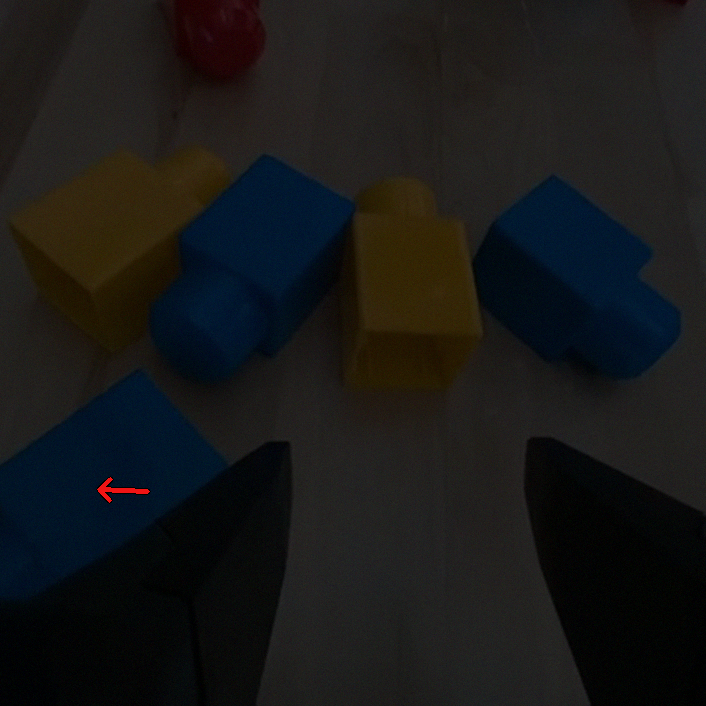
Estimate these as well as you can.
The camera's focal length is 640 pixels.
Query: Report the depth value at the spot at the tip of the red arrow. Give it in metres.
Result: 0.125 m
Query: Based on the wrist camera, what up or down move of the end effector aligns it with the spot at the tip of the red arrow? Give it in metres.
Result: 0.013 m down
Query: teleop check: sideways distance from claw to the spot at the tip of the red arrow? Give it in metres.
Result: 0.059 m to the left
